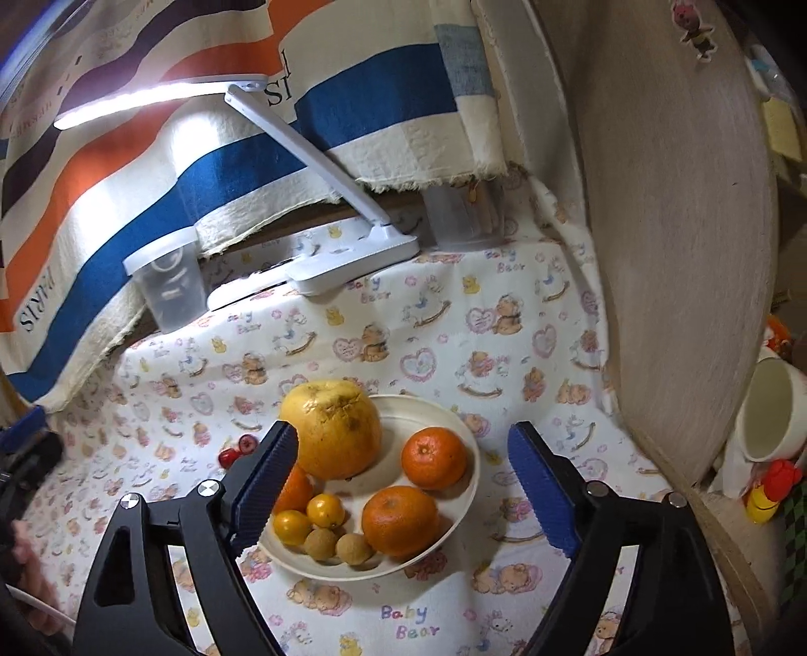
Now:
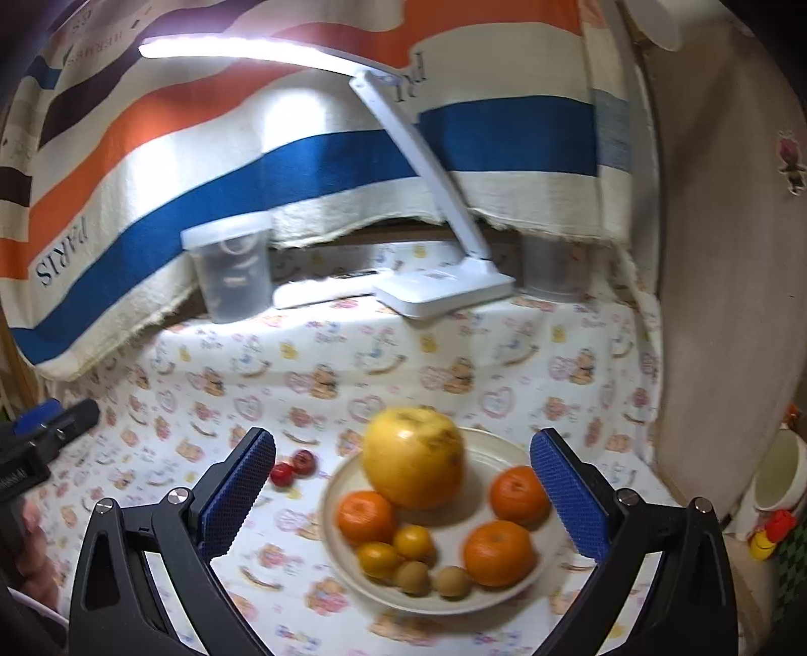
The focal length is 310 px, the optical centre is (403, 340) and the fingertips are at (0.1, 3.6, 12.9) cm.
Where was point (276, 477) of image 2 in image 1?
[222, 461]
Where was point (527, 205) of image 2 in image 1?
[394, 160]
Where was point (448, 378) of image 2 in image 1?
[361, 347]
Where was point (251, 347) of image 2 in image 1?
[191, 348]
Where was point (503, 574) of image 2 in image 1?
[398, 541]
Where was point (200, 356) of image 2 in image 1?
[156, 364]
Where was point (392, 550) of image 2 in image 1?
[303, 518]
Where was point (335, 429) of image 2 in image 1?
[273, 411]
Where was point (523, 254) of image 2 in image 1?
[427, 212]
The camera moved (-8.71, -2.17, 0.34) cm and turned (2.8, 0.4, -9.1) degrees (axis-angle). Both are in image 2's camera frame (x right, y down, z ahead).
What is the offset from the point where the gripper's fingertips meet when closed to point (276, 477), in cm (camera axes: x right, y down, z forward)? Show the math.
Same point in image 1: (222, 461)
Lens distortion: too large to triangulate
Estimated depth ≈ 25.8 cm
Right of the camera ≈ -12.2 cm
Down from the camera ≈ 13.1 cm
Offset = (right, down, depth) − fingertips = (-12.2, 13.1, 25.8) − (0.1, 3.6, 12.9) = (-12.3, 9.5, 12.9) cm
Between the fingers? no
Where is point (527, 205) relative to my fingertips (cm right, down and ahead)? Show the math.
Same point in image 1: (394, 160)
Lens distortion: too large to triangulate
Estimated depth ≈ 21.8 cm
Right of the camera ≈ 10.0 cm
Down from the camera ≈ -10.8 cm
Offset = (right, down, depth) − fingertips = (10.0, -10.8, 21.8) − (0.1, 3.6, 12.9) = (9.9, -14.4, 8.9) cm
Between the fingers? no
